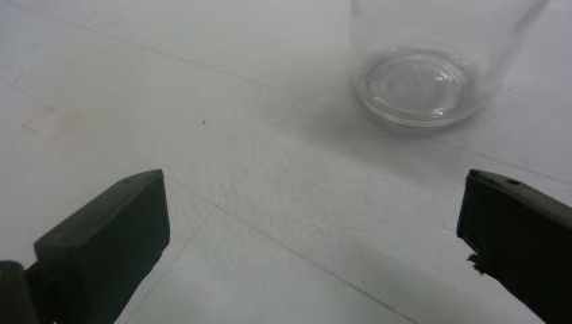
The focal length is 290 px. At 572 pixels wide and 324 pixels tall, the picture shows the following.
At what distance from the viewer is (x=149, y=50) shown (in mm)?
264

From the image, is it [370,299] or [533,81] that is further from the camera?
[533,81]

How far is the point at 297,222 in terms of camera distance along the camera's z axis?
5.96 inches

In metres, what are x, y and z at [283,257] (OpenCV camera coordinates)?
(-0.001, 0.046, 0.142)

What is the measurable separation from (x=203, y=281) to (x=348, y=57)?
178 mm

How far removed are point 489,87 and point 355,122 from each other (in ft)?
0.283

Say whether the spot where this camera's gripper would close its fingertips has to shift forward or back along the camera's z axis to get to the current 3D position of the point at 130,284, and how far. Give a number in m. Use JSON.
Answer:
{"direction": "back", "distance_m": 0.042}

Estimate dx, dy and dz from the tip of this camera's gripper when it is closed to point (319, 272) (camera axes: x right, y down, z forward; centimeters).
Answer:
(0.7, 4.5, 2.4)

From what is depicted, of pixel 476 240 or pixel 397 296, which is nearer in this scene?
pixel 476 240

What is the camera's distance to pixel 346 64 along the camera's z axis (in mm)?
214

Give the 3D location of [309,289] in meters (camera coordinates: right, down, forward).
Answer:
(0.011, 0.058, 0.132)

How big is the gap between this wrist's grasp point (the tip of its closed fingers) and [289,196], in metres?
0.050

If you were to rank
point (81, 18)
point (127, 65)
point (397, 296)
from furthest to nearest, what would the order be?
point (81, 18)
point (127, 65)
point (397, 296)

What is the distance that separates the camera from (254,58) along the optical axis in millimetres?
234

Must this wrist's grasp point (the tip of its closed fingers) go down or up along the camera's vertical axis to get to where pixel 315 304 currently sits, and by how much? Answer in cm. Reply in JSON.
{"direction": "down", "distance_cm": 5.6}

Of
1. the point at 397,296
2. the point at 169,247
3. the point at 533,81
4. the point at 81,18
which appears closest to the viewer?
the point at 397,296

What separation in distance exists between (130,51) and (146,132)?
0.113 meters

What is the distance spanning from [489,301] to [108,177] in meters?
0.214

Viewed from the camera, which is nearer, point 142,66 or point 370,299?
point 370,299

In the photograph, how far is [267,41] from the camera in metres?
0.245

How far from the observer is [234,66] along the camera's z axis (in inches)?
9.13

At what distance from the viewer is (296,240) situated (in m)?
0.146

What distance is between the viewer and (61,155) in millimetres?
205

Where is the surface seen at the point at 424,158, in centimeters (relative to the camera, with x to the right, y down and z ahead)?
(7.6, -0.2, 16.0)

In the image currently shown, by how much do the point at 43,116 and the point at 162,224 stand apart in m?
0.223

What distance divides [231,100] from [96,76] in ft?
0.450

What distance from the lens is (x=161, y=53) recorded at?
0.259 metres
